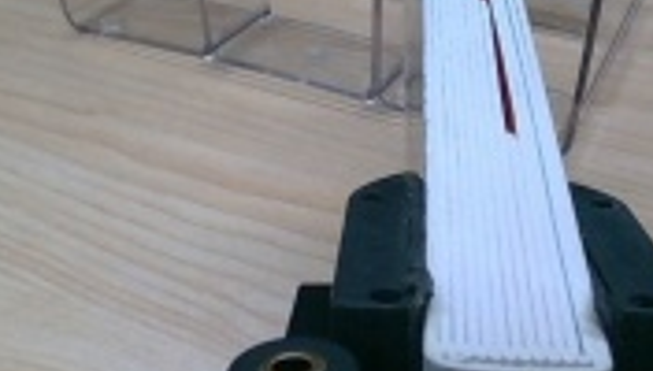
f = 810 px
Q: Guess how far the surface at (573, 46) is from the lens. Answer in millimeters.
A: About 363 millimeters.
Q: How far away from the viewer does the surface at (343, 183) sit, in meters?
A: The surface at (343, 183) sits about 0.29 meters away.
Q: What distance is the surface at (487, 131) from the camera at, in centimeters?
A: Approximately 11 centimeters.
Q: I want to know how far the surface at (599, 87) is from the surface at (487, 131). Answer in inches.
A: Roughly 9 inches.
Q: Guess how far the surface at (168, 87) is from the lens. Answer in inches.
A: 14 inches, roughly.
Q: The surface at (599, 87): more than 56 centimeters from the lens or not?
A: No
